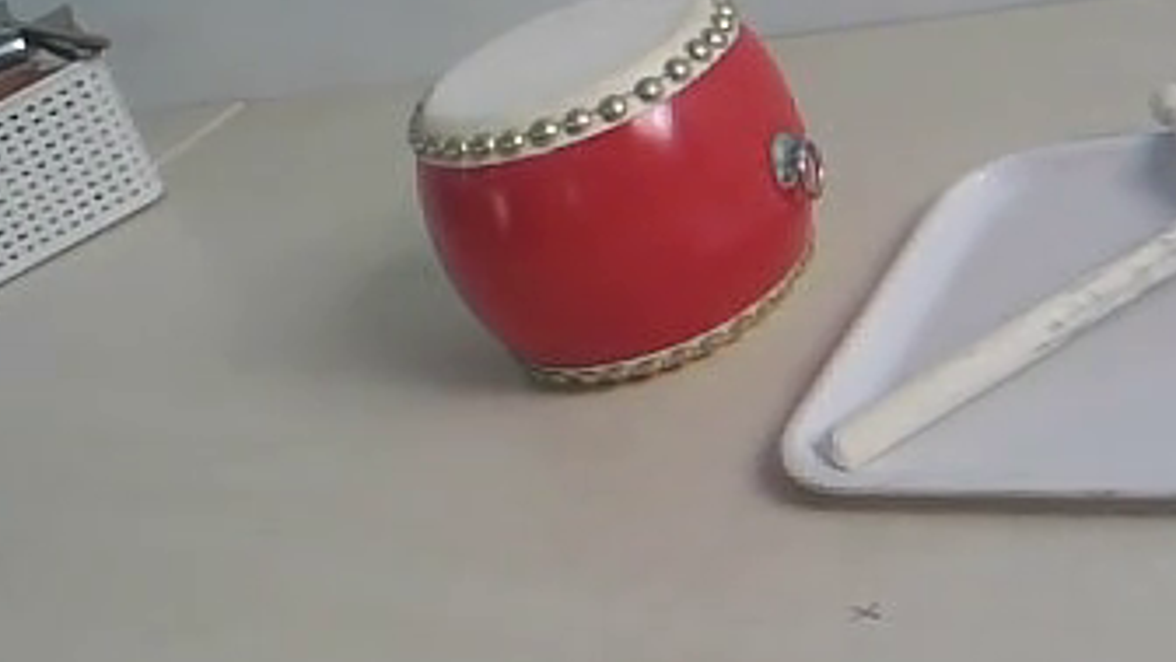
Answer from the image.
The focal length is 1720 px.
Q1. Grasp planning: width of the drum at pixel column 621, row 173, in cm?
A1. For the drum at pixel column 621, row 173, the width is 13.4 cm.

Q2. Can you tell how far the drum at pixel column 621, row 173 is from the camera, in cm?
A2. The range from the camera to the drum at pixel column 621, row 173 is 56.7 cm.

